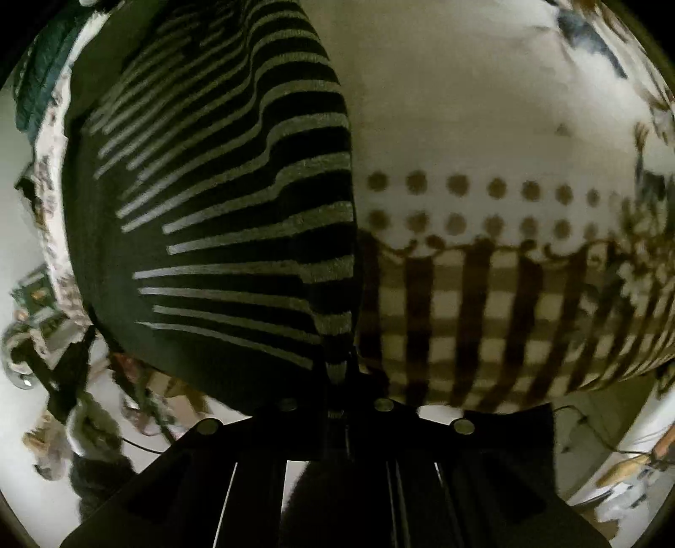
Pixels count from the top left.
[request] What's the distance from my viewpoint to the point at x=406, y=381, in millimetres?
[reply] Approximately 126 millimetres.
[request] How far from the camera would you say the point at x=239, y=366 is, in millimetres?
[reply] Depth: 160 millimetres.
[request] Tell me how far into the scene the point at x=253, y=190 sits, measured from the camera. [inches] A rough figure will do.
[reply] Approximately 4 inches.
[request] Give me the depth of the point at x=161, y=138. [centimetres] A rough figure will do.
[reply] Close to 12 centimetres.
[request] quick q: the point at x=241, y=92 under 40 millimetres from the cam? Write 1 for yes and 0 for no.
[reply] 0
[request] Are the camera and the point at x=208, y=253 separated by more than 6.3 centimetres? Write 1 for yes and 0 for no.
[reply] 1
